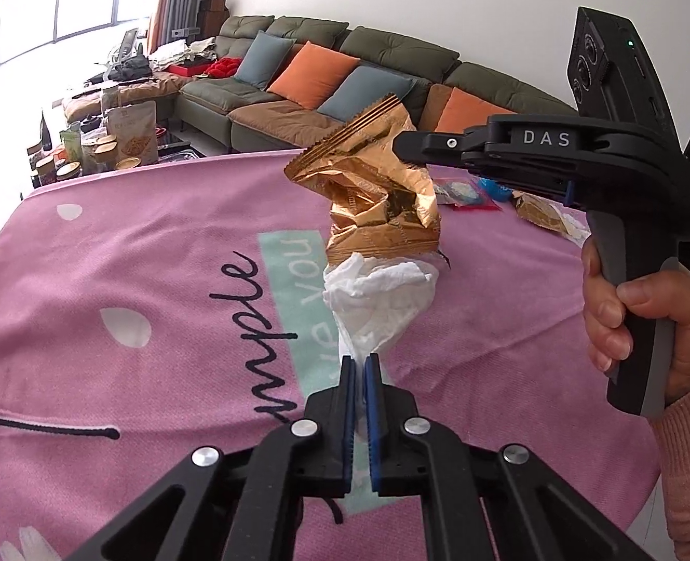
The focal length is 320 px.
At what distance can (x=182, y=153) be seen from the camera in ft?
2.88

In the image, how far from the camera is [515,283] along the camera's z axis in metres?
0.24

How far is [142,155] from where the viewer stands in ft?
2.51

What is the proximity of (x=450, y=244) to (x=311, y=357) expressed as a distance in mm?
158

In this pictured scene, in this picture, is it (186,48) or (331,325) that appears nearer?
(331,325)

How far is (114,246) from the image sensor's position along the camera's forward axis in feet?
0.56

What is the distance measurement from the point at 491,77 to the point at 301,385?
5.258 feet

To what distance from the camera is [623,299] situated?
0.334 feet

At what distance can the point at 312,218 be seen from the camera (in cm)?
23.6

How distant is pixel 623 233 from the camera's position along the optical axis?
99mm

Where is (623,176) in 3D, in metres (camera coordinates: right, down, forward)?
(0.096, -0.037, 0.075)

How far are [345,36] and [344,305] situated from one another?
2.05 m

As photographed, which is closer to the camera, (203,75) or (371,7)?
(371,7)

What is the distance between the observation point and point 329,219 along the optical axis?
9.41 inches

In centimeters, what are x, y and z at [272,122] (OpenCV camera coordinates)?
(-31.9, -68.4, 124.9)

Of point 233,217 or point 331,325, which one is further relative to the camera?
point 233,217

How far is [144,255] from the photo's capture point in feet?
0.56

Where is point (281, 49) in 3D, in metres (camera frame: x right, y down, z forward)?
(-0.414, -1.435, 1.584)

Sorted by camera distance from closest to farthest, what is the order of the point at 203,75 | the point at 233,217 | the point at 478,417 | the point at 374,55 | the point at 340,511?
the point at 340,511 → the point at 478,417 → the point at 233,217 → the point at 374,55 → the point at 203,75

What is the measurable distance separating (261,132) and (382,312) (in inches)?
53.62

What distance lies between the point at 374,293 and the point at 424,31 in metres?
1.88

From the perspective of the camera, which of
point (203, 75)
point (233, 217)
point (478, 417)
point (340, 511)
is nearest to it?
point (340, 511)

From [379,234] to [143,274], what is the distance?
0.453ft
